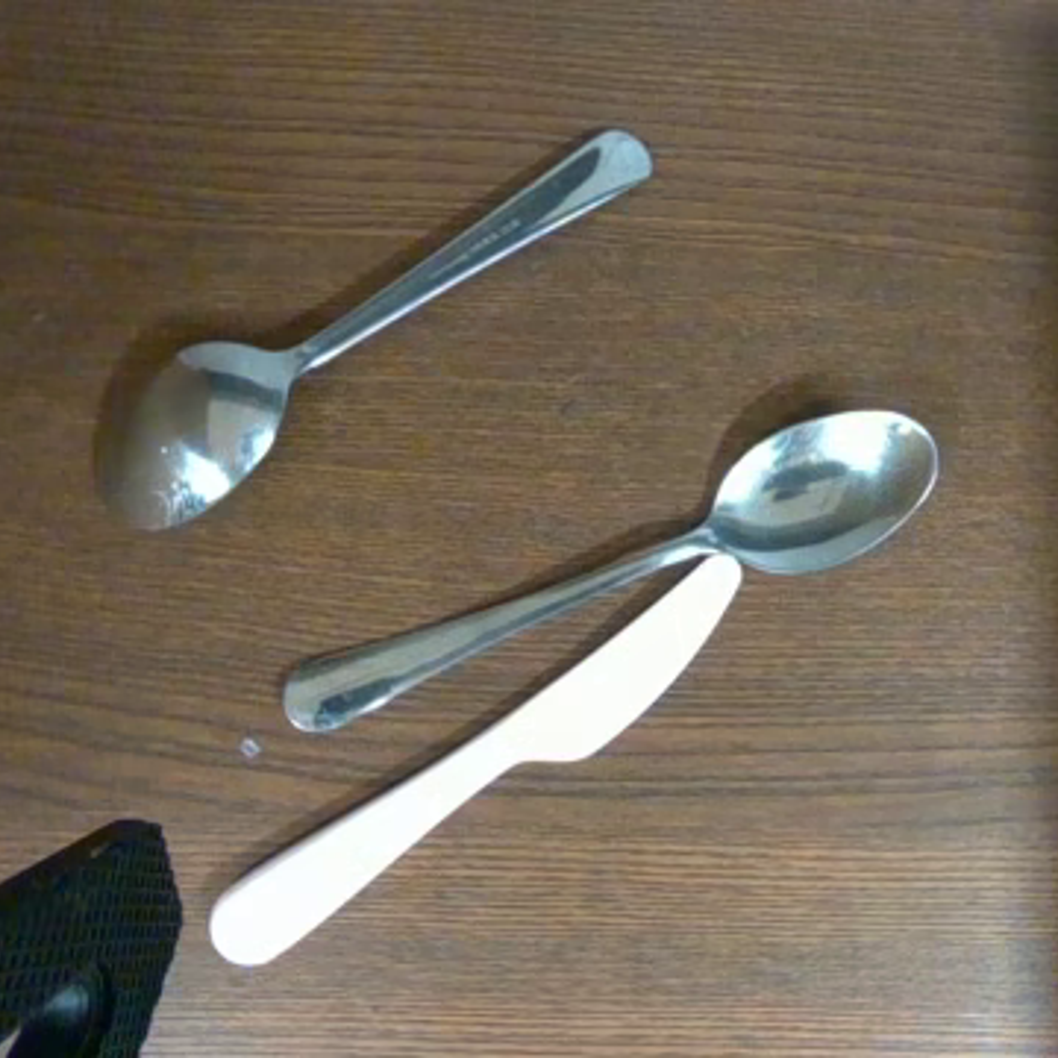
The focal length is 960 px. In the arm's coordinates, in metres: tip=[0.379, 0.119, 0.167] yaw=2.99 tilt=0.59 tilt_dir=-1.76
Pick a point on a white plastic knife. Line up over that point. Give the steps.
White plastic knife: at (298, 886)
Spot straight below the gripper: (612, 737)
Error right in the image ≈ -0.087 m
Error up in the image ≈ -0.042 m
Image right, in the arm's axes = (cos(yaw), sin(yaw)) = (cos(2.99), sin(2.99)) = (-0.989, 0.151)
Image up, in the arm's axes = (-sin(yaw), cos(yaw)) = (-0.151, -0.989)
Move = error right · image right + error up · image up = -0.087 · (-0.989, 0.151) + (-0.042) · (-0.151, -0.989) = (0.092, 0.028) m
Goal = tip + move = (0.379, 0.119) + (0.092, 0.028) = (0.471, 0.147) m
Length of the move = √(0.092² + 0.028²) = 0.096 m
Lined up before the move (within 0.02 m)? 0.096 ≥ 0.02, so no
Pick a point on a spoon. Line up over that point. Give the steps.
Spoon: at (821, 489)
Spot straight below the gripper: (612, 737)
Error right in the image ≈ 0.060 m
Error up in the image ≈ 0.071 m
Image right, in the arm's axes = (cos(yaw), sin(yaw)) = (cos(2.99), sin(2.99)) = (-0.989, 0.151)
Image up, in the arm's axes = (-sin(yaw), cos(yaw)) = (-0.151, -0.989)
Move = error right · image right + error up · image up = 0.060 · (-0.989, 0.151) + 0.071 · (-0.151, -0.989) = (-0.070, -0.061) m
Goal = tip + move = (0.379, 0.119) + (-0.070, -0.061) = (0.309, 0.058) m
Length of the move = √((-0.070)² + (-0.061)²) = 0.093 m
Lined up before the move (within 0.02 m)? 0.093 ≥ 0.02, so no
